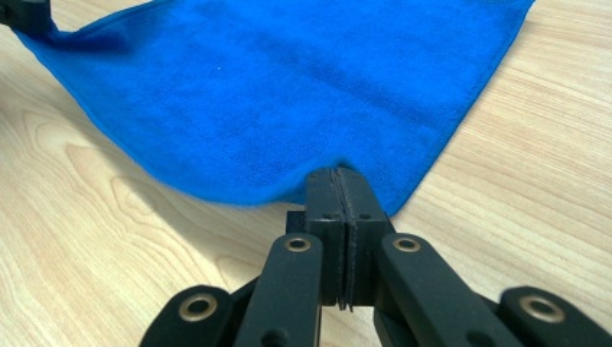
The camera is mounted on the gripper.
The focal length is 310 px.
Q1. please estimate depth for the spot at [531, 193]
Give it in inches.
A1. 6.5 inches

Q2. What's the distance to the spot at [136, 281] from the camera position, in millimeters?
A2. 164 millimeters

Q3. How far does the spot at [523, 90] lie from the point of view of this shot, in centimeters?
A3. 20.5 centimeters

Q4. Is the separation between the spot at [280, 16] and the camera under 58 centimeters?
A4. yes

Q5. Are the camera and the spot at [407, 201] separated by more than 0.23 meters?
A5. no

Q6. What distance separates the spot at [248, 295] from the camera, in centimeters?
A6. 6.5 centimeters

